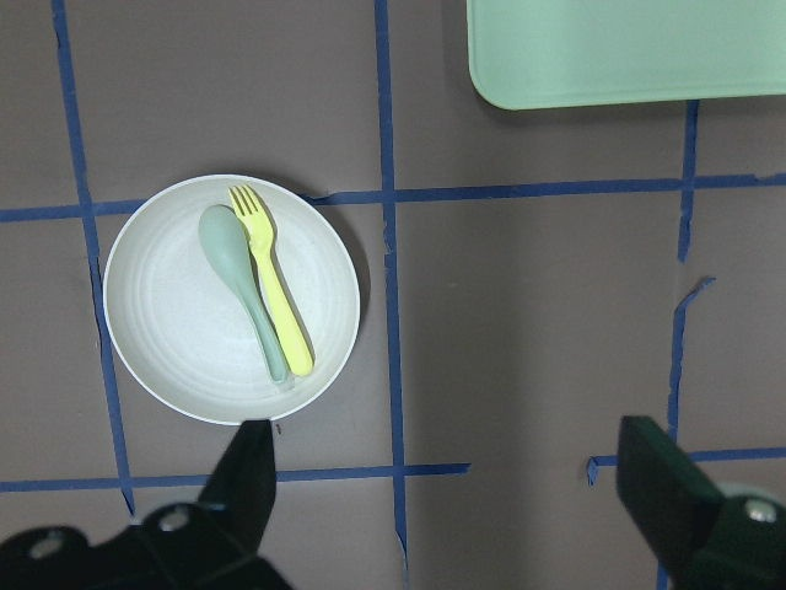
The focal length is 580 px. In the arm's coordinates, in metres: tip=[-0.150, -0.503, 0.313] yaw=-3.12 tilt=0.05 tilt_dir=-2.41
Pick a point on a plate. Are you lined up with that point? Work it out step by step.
Plate: pixel (181, 332)
Where the gripper would land: (412, 274)
Error right in the image ≈ -0.188 m
Error up in the image ≈ -0.044 m
Image right, in the arm's axes = (cos(yaw), sin(yaw)) = (cos(-3.12), sin(-3.12)) = (-1.000, -0.022)
Image up, in the arm's axes = (-sin(yaw), cos(yaw)) = (0.022, -1.000)
Move = error right · image right + error up · image up = -0.188 · (-1.000, -0.022) + (-0.044) · (0.022, -1.000) = (0.187, 0.048) m
New position = tip + move = (-0.150, -0.503) + (0.187, 0.048) = (0.037, -0.455) m
Distance to move = √(0.187² + 0.048²) = 0.193 m
Lined up (within 0.02 m)? 0.193 ≥ 0.02, so no
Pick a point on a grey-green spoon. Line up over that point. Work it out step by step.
Grey-green spoon: pixel (222, 234)
Where the gripper would land: (412, 274)
Error right in the image ≈ -0.144 m
Error up in the image ≈ 0.036 m
Image right, in the arm's axes = (cos(yaw), sin(yaw)) = (cos(-3.12), sin(-3.12)) = (-1.000, -0.022)
Image up, in the arm's axes = (-sin(yaw), cos(yaw)) = (0.022, -1.000)
Move = error right · image right + error up · image up = -0.144 · (-1.000, -0.022) + 0.036 · (0.022, -1.000) = (0.145, -0.033) m
New position = tip + move = (-0.150, -0.503) + (0.145, -0.033) = (-0.005, -0.536) m
Distance to move = √(0.145² + (-0.033)²) = 0.149 m
Lined up to begin with (within 0.02 m)? 0.149 ≥ 0.02, so no
